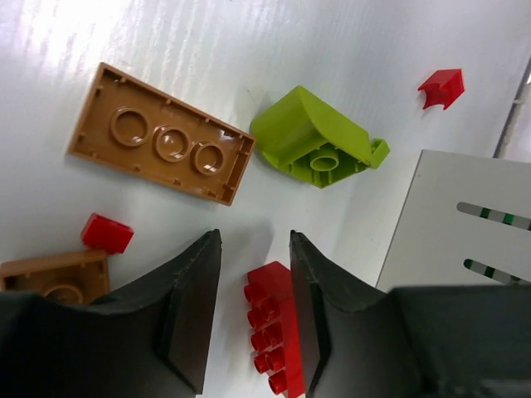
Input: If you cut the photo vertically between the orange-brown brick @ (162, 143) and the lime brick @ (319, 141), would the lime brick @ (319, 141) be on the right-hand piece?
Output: yes
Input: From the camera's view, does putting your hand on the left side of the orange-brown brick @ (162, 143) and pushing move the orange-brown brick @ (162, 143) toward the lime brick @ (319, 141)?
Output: yes
